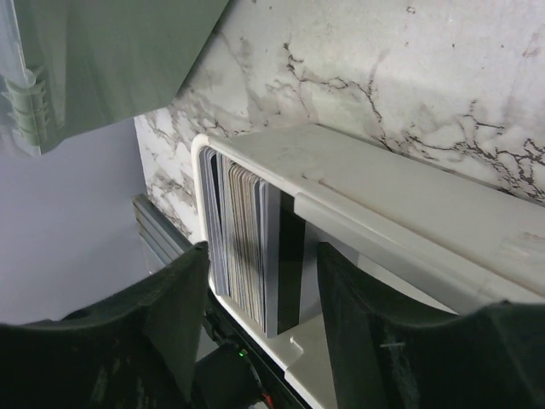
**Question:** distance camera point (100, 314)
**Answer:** Approximately 7.3 cm.

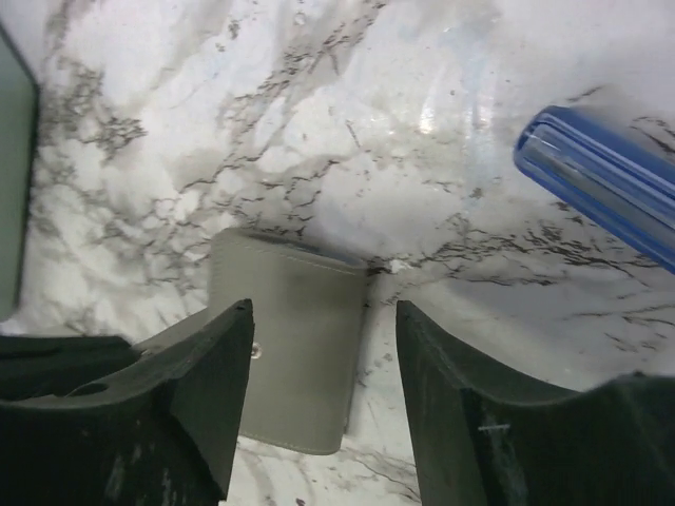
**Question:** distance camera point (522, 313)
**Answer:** Approximately 14.5 cm.

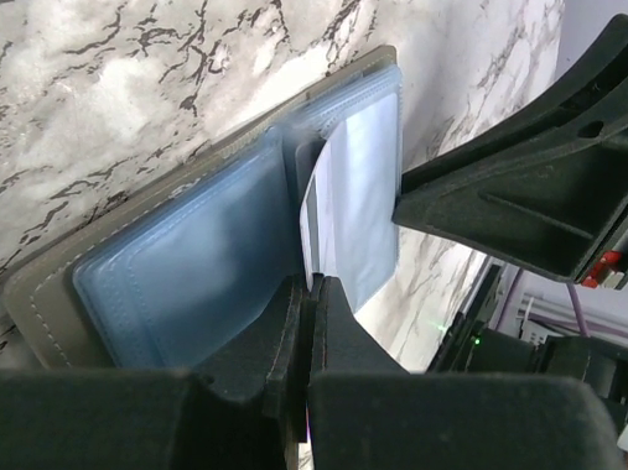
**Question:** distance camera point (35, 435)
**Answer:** Approximately 3.2 cm.

